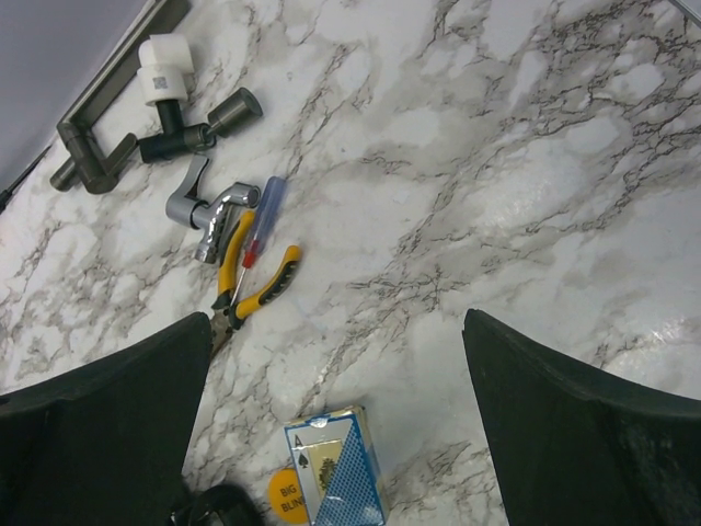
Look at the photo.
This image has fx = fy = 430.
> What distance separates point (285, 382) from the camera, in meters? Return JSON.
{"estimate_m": 0.383}
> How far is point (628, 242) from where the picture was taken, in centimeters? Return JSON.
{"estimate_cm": 28.9}
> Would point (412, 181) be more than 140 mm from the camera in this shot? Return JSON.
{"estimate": true}
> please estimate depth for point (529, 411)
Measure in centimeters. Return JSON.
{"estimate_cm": 9.3}
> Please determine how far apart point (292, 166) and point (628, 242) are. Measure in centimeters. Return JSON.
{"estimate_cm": 26.4}
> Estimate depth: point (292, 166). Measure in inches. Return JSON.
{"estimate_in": 14.7}
